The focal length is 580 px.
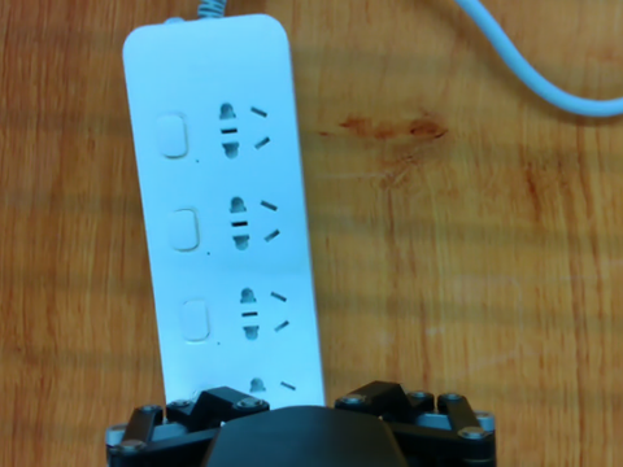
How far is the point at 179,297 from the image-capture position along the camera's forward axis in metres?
0.270

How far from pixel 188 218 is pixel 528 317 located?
0.577 ft

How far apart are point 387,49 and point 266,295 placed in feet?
0.435

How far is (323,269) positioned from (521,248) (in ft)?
0.326

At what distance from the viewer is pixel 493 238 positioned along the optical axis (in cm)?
29.5

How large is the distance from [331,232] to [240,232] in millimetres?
51

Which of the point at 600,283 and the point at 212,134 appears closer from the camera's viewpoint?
the point at 212,134

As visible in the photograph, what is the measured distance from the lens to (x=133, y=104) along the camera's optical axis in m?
0.263

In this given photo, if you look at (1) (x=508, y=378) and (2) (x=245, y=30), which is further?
(1) (x=508, y=378)

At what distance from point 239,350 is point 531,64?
19.6 centimetres

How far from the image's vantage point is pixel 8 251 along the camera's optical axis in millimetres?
299

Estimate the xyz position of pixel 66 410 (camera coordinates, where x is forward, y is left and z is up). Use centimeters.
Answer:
(30.5, 12.8, -9.3)

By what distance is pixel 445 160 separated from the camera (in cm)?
29.2

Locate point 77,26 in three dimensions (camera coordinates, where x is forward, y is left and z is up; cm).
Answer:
(29.0, 11.5, 10.2)

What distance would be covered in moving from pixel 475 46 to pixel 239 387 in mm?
199

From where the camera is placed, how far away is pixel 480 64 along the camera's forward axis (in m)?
0.288

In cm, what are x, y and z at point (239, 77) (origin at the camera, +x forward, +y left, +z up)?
(26.3, 3.2, 7.0)

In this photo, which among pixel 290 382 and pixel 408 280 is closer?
pixel 290 382

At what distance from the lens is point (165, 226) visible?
26.8 cm

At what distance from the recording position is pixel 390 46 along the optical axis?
0.288 metres

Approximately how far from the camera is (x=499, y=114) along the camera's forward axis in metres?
0.290
